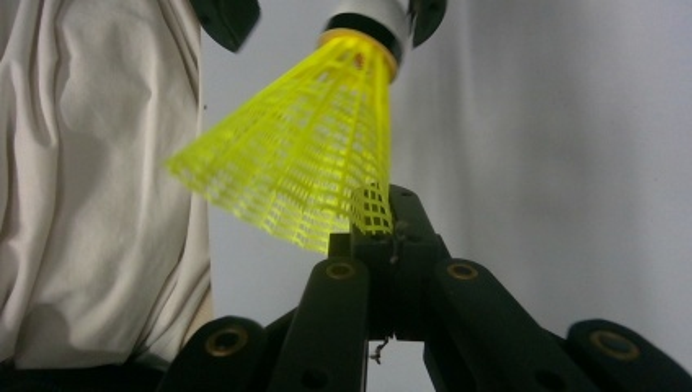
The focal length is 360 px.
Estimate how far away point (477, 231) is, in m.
0.186
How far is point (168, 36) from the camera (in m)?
0.257
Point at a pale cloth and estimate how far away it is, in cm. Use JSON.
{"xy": [105, 255], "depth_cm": 23.1}
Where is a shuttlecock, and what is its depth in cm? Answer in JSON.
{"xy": [286, 165], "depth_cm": 8.7}
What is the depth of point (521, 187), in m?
0.182
